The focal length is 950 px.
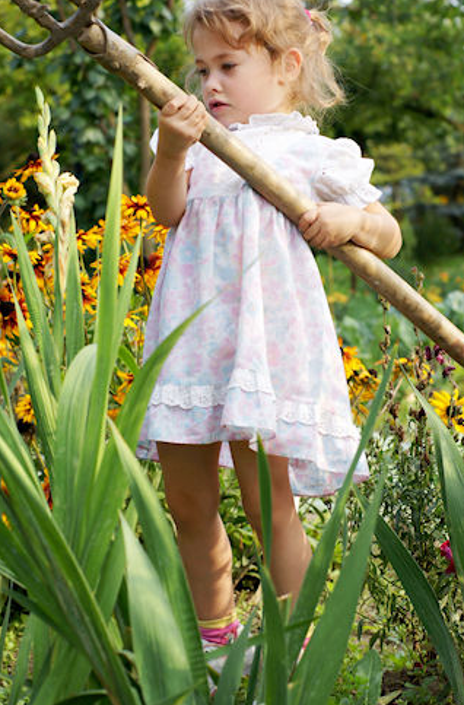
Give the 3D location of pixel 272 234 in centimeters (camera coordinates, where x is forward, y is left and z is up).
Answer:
(189, -8, 24)

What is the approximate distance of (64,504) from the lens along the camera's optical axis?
1088 millimetres

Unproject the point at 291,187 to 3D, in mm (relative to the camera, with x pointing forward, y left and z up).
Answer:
(1792, -112, 313)

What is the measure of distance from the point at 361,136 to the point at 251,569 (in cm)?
1697

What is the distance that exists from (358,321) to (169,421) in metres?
4.80

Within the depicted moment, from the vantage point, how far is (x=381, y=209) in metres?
2.03

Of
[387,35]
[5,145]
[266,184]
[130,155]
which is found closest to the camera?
[266,184]

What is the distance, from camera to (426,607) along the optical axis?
63.4 inches

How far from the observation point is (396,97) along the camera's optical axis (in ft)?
50.6

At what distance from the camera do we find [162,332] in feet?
6.30

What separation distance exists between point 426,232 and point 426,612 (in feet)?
58.9

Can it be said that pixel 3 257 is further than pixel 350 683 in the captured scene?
Yes

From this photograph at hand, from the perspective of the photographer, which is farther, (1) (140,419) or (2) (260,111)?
(2) (260,111)

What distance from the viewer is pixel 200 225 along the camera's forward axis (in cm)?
194

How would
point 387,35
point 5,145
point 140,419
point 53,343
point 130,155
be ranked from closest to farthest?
1. point 140,419
2. point 53,343
3. point 130,155
4. point 387,35
5. point 5,145

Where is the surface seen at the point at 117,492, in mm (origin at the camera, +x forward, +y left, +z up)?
(1090, 131, -160)

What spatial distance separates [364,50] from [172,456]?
41.9 ft

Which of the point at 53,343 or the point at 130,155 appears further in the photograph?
the point at 130,155

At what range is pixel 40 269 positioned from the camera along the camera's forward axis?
2424mm

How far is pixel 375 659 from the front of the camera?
1505 mm

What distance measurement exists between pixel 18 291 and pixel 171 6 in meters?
4.55

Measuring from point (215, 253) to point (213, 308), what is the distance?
0.12 meters

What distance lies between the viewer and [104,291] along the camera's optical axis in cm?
108
